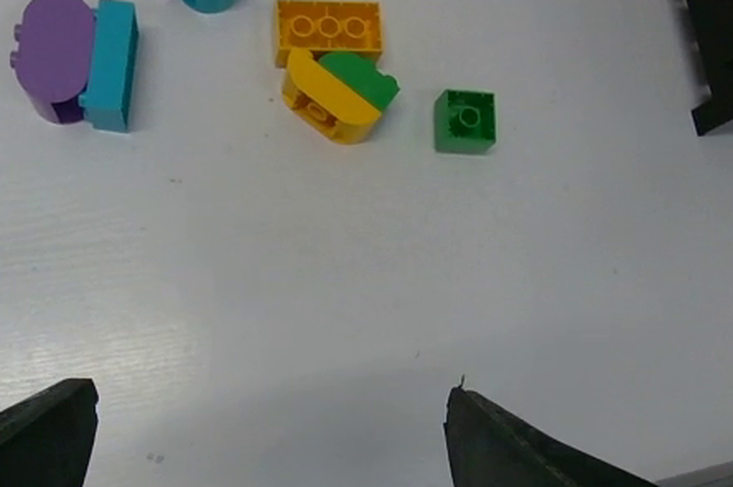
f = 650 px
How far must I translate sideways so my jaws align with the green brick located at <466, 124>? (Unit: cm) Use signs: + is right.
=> +10.8
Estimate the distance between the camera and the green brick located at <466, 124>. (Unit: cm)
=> 38.8
